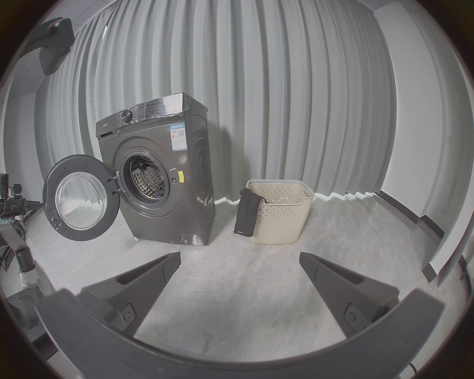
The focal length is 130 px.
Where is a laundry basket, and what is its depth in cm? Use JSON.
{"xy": [282, 216], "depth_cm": 68.0}
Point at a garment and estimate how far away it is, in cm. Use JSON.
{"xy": [250, 200], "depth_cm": 63.4}
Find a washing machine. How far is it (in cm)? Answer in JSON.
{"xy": [153, 170], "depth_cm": 88.9}
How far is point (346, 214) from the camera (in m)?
1.001
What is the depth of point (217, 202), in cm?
128.3
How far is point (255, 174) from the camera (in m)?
1.168
